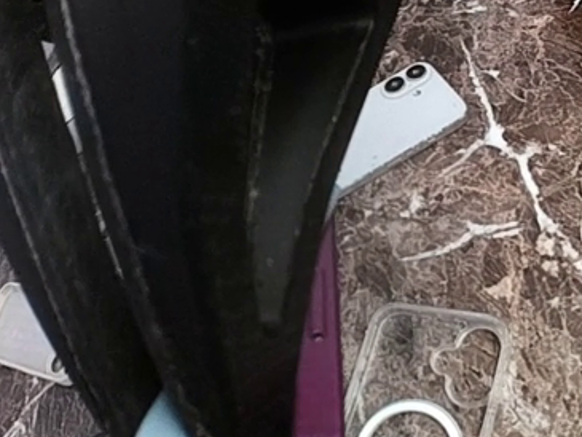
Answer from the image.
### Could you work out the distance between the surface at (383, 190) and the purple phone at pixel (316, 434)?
11.2 inches.

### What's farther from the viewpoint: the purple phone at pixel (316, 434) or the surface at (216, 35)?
The purple phone at pixel (316, 434).

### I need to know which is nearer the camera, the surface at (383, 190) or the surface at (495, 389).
The surface at (495, 389).

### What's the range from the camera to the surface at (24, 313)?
17.3 inches.

